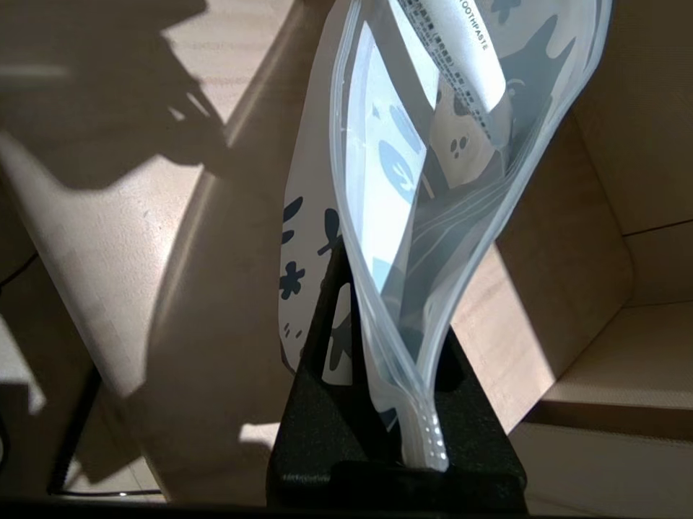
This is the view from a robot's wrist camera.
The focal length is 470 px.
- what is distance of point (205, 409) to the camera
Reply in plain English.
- About 18.2 cm.
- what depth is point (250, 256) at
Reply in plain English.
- Somewhere near 20.1 cm.
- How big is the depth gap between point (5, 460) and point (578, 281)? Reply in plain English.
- Around 21.2 cm deeper.
